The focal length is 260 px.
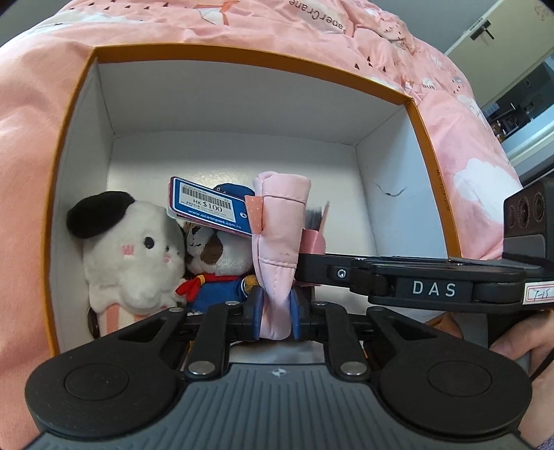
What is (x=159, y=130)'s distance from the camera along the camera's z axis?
22.5cm

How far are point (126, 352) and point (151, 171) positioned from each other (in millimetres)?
198

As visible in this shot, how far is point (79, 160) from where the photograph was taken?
0.410 ft

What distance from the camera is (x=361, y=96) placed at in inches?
8.47

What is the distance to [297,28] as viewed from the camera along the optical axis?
418 millimetres

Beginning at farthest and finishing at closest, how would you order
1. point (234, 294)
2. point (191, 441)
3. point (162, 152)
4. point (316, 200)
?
point (316, 200)
point (162, 152)
point (234, 294)
point (191, 441)

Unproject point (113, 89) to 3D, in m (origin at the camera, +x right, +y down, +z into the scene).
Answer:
(-0.131, -0.112, 0.152)

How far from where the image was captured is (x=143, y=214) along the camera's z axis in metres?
0.143

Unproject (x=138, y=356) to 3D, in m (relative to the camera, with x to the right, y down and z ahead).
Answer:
(-0.038, 0.034, 0.056)

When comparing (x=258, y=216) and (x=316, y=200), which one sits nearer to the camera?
(x=258, y=216)

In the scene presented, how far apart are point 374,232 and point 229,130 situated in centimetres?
20.6

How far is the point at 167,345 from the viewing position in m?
0.067

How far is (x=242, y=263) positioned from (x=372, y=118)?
0.214 metres

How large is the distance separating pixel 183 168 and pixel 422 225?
0.794ft

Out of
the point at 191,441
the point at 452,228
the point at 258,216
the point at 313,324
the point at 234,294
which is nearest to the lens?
the point at 191,441

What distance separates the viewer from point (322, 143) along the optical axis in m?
0.300

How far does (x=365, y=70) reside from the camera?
36.4cm

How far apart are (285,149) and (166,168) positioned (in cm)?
13.2

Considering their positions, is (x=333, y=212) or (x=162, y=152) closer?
(x=162, y=152)

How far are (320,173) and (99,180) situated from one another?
22.9cm

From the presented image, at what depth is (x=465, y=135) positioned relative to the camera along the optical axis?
1.137 feet

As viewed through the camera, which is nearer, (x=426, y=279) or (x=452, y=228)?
(x=426, y=279)

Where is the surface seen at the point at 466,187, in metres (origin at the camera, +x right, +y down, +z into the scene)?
(0.282, -0.062, 0.301)
